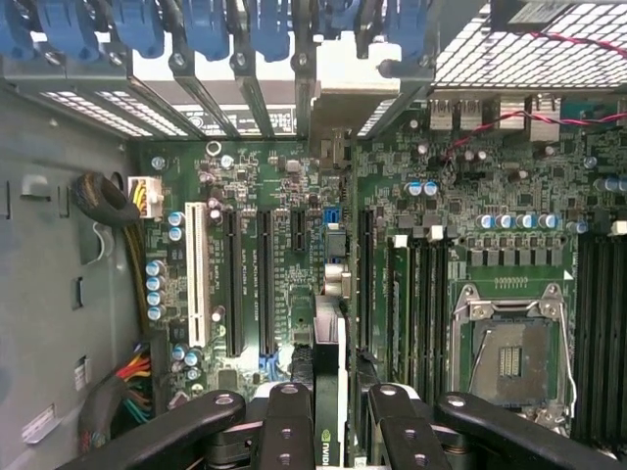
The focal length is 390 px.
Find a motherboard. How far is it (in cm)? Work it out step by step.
Location: (443, 245)
Endpoints: (147, 247), (579, 268)
Apparent span = √((579 - 147)² + (268 - 247)²) = 433 px
Real span ≈ 27.5 cm
Distance = focal length · real span / apparent span = 390 · 27.5 / 433 = 24.8 cm
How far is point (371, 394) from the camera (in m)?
0.10
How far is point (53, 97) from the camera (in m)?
0.14
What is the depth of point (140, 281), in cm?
23.4
